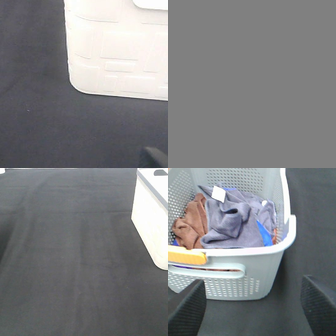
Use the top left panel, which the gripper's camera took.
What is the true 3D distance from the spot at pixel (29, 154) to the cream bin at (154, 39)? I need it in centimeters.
I'd say 20.5 centimeters.
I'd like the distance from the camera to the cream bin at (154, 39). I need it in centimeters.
The depth is 35.2 centimeters.
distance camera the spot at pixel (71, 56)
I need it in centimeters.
Approximately 40.0 centimeters.
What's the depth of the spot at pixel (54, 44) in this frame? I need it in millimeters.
It's roughly 520 millimeters from the lens.
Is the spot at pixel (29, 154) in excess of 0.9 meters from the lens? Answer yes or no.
No
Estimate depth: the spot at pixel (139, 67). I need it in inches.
Around 15.5 inches.
